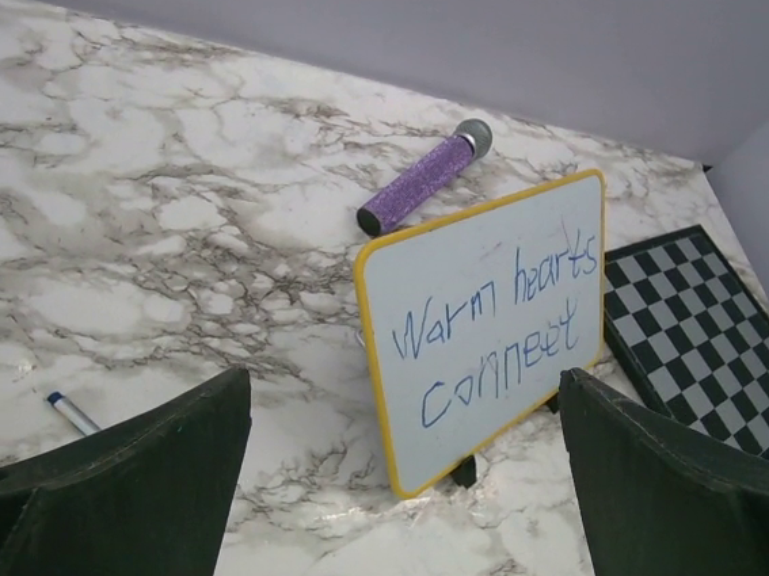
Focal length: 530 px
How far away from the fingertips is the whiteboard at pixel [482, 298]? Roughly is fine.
0.29 metres

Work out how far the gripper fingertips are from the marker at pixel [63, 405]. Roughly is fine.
0.35 metres

